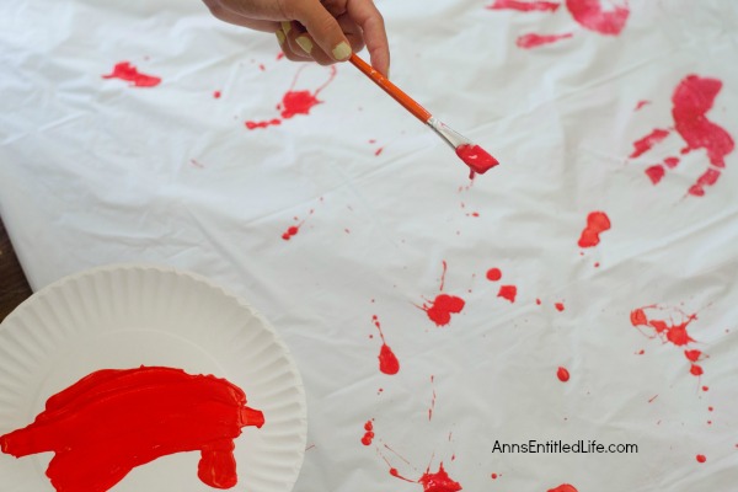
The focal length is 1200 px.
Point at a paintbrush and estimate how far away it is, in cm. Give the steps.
Location: (431, 121)
Opposite edges: (351, 55), (490, 169)
Apparent size = √((490 − 351)² + (169 − 55)²) = 180 px
Actual size ≈ 12.0 cm
Distance from the camera = focal length × actual size / apparent size = 1200 × 12.0 / 180 = 80.0 cm
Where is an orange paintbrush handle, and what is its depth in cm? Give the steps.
Location: (391, 89)
Opposite edges: (351, 55), (429, 118)
Apparent size = √((429 − 351)² + (118 − 55)²) = 100 px
Actual size ≈ 6.7 cm
Distance from the camera = focal length × actual size / apparent size = 1200 × 6.7 / 100 = 80.4 cm
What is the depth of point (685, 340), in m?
0.885
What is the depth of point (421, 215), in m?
0.926
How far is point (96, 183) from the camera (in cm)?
92.1
